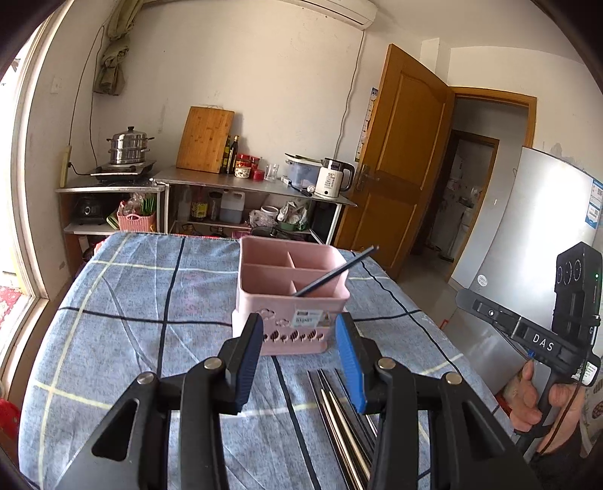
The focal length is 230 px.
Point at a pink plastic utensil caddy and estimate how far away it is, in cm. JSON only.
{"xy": [275, 267], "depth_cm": 30.2}
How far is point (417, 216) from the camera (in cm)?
177.2
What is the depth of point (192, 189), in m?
1.323
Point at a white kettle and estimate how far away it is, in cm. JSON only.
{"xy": [329, 186], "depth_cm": 129.5}
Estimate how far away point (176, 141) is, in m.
1.253
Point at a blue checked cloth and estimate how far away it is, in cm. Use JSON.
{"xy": [130, 298], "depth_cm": 31.7}
